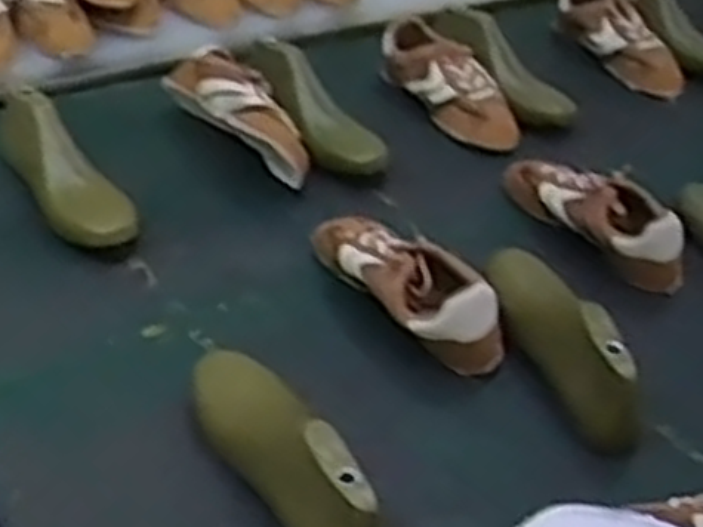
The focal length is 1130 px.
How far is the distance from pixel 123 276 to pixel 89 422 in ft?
0.638

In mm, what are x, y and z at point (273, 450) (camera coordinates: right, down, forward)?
(-56, 134, 808)

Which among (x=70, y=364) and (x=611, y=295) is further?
(x=611, y=295)

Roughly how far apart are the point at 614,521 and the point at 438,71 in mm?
820

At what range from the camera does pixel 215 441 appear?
2.790ft

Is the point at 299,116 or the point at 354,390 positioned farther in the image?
the point at 299,116

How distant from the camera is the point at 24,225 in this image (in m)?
1.063

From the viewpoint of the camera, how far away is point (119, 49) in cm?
129.4

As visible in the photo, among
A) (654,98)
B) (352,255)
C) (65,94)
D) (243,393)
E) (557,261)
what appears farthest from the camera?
(654,98)

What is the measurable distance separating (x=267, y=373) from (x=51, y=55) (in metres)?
0.555

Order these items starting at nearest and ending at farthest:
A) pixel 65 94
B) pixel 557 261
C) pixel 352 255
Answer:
pixel 352 255 < pixel 557 261 < pixel 65 94

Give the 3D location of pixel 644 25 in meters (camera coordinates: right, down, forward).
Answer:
(0.410, -0.333, 1.566)

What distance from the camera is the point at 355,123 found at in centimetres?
123.8

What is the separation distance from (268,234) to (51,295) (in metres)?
0.233

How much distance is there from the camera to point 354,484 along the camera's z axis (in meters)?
0.734

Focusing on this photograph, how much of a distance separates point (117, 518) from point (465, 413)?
0.295 m

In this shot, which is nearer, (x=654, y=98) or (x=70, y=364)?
(x=70, y=364)

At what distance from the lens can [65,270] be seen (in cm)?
102.4

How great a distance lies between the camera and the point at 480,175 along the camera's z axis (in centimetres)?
124.0

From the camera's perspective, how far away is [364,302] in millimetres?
1003

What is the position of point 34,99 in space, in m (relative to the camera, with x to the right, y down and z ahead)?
(-0.300, -0.155, 1.096)

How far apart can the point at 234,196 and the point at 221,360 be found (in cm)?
33.5

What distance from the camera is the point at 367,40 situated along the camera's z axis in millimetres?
1416
